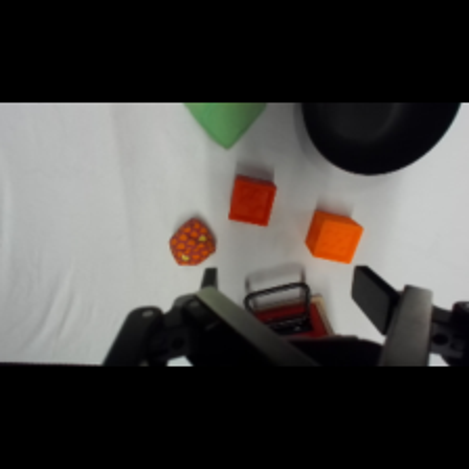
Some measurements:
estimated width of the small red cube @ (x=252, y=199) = 51 mm.
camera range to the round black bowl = 350 mm.
